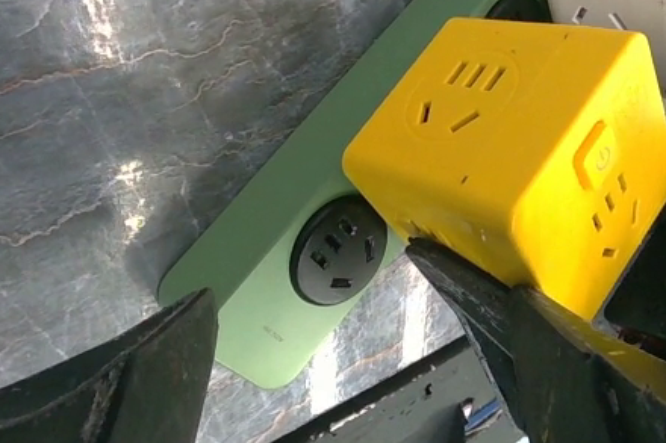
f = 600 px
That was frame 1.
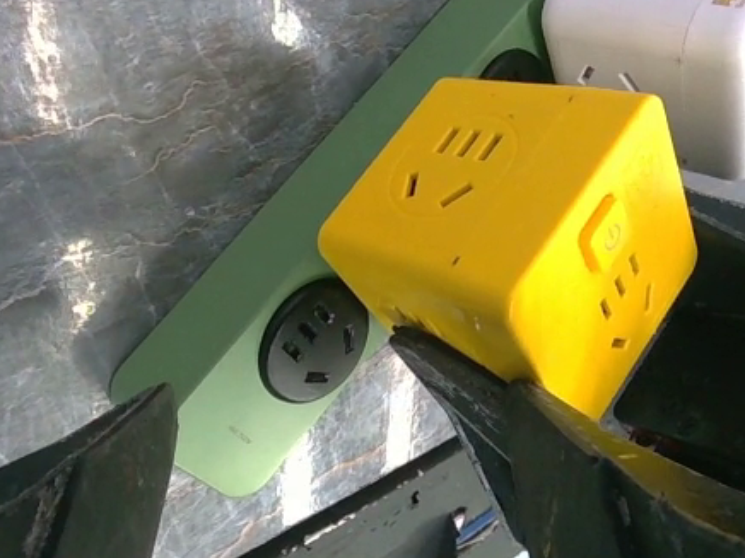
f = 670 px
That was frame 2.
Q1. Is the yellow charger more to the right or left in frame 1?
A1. right

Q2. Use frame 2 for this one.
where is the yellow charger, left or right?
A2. right

